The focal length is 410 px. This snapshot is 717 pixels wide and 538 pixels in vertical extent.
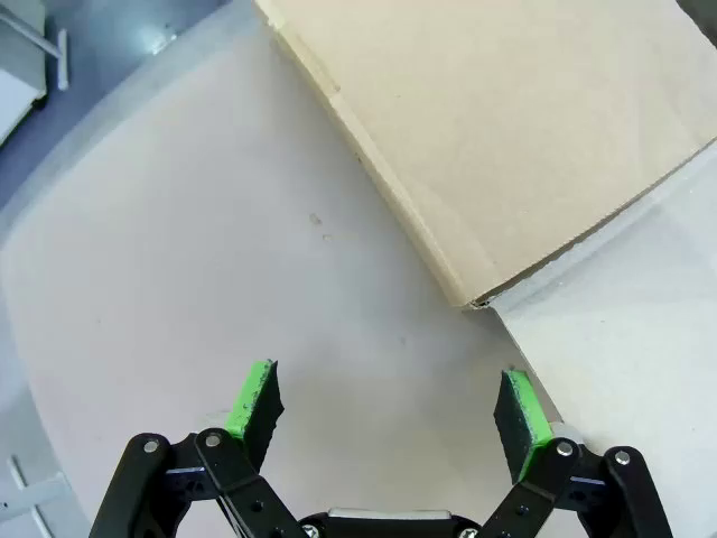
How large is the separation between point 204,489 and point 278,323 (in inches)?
6.20

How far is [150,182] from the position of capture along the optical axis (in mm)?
277

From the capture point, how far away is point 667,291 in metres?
0.116

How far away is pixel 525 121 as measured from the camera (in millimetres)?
115

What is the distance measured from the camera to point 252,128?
26.7cm

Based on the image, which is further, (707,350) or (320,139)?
(320,139)

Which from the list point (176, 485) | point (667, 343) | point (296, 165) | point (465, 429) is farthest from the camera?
point (296, 165)

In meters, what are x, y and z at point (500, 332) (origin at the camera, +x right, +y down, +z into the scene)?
(0.083, 0.034, 0.228)

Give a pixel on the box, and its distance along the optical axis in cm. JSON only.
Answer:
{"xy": [504, 135], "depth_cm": 11.7}

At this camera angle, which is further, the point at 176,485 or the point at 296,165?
the point at 296,165

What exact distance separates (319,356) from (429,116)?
0.162 metres

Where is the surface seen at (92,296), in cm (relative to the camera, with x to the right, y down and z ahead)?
(-21.4, 1.7, 27.8)

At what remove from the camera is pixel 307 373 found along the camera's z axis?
24.4 centimetres

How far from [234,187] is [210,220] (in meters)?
0.028

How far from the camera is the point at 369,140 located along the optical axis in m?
0.139

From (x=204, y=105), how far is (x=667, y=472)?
13.60 inches

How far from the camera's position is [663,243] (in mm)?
121

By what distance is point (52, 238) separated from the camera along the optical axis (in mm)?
293
